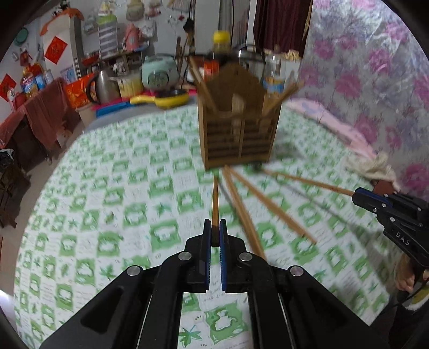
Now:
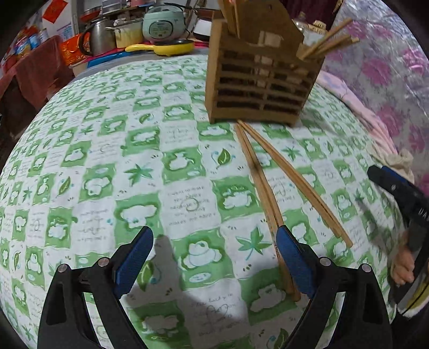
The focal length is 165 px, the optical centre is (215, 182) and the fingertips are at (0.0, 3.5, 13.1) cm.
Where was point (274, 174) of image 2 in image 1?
[250, 201]
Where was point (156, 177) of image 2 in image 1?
[174, 210]
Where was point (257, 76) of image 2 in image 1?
[232, 135]
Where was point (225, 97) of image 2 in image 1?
[213, 153]
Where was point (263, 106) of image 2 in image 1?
[241, 154]
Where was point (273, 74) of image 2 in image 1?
[243, 131]
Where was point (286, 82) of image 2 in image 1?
[254, 133]
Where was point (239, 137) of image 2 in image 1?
[225, 179]
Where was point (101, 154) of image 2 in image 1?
[134, 197]
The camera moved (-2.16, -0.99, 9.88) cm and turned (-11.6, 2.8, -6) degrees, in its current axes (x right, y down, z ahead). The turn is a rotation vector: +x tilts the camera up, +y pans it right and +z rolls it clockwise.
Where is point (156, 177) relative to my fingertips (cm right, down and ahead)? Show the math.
Match in image 1: (174, 210)
Lens distortion: small
With the camera's turn undone = (174, 210) rotated by (11.6, -2.8, 6) degrees = (165, 172)
Disparity in x = 165 - 156 = 9 px, too small to triangulate
Depth ≈ 15.3 cm
Right of the camera ≈ -5.7 cm
Down from the camera ≈ -0.5 cm
Offset = (right, down, depth) - fingertips = (-5.7, -0.5, 15.3) - (0.0, 3.5, 13.1) = (-5.7, -4.0, 2.2) cm
Would the fingertips close on that exact spot? no
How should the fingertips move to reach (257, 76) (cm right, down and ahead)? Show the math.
Match in image 1: (232, 135)
Lens distortion: too large to triangulate
Depth ≈ 16.3 cm
Right of the camera ≈ 5.1 cm
Down from the camera ≈ -12.7 cm
Offset = (right, down, depth) - fingertips = (5.1, -12.7, 16.3) - (0.0, 3.5, 13.1) = (5.1, -16.2, 3.2) cm
Would the fingertips close on that exact spot? no
